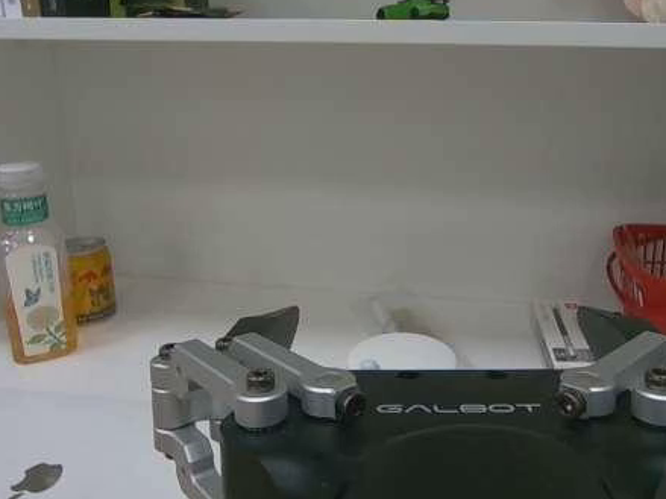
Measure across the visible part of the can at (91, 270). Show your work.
Actual size ≈ 9.6 cm
Opposite edges: (87, 237), (97, 319)
Size in the image = √((97 - 87)² + (319 - 237)²) = 83 px
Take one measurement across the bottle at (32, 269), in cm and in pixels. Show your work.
Actual size ≈ 20.7 cm
Opposite edges: (17, 162), (46, 360)
Size in the image = √((46 - 17)² + (360 - 162)²) = 200 px
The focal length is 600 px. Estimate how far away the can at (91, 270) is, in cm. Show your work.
Depth = focal length × actual size / size in the image = 600 × 9.6 / 83 = 69.4 cm
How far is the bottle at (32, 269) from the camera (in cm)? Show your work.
Depth = focal length × actual size / size in the image = 600 × 20.7 / 200 = 62.1 cm
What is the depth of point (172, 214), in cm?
80.1
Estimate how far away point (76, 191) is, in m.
0.813
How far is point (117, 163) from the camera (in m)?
0.794
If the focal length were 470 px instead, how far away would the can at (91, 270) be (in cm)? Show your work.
Depth = focal length × actual size / size in the image = 470 × 9.6 / 83 = 54.4 cm
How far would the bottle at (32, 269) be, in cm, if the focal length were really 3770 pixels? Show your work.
Depth = focal length × actual size / size in the image = 3770 × 20.7 / 200 = 390.2 cm
